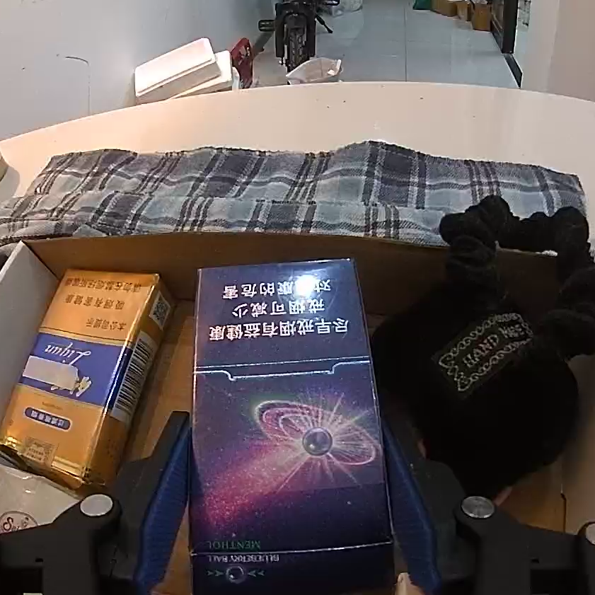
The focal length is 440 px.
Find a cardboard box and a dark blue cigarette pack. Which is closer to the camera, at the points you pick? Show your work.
Cardboard box: at (407, 262), depth ≈ 13.7 cm
Dark blue cigarette pack: at (288, 404), depth ≈ 10.9 cm
Comparison: 10.9 < 13.7
Closer: dark blue cigarette pack
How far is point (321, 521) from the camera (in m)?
0.09
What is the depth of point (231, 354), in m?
0.12
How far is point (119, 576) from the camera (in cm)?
6.2
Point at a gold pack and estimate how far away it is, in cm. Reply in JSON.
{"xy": [85, 376], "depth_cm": 15.0}
